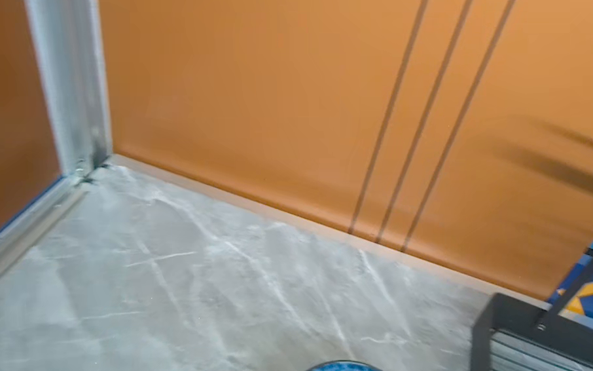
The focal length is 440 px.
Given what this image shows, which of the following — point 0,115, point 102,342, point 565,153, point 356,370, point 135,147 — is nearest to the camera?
point 356,370

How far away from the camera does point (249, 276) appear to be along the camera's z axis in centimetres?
47.2

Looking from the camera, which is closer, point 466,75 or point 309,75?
point 466,75

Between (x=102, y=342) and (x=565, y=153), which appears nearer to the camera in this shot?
(x=102, y=342)

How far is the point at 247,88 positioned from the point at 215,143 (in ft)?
0.291

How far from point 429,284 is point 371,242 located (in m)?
0.089

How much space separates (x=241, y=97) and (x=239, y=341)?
24.6 cm

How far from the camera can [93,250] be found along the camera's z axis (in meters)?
0.471

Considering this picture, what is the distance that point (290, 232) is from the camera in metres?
0.528

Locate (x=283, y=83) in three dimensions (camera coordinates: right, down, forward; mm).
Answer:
(-11, -102, 489)

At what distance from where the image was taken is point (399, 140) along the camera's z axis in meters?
0.482

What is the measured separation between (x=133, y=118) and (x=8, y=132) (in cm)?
12.3

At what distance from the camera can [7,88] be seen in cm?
47.9

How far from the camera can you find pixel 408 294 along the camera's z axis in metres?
0.484

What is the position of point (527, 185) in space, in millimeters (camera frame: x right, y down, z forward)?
(260, -1, 461)

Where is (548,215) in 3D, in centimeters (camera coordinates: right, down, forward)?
(29.4, 3.2, 47.2)

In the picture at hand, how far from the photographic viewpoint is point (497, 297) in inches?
16.42

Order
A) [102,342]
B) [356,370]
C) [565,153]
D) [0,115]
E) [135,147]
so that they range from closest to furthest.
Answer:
[356,370] → [102,342] → [565,153] → [0,115] → [135,147]

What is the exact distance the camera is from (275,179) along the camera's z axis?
565mm

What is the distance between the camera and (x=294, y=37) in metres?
0.456

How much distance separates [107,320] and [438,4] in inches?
15.65

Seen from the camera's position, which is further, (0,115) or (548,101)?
(0,115)

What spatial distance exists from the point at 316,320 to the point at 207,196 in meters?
0.200
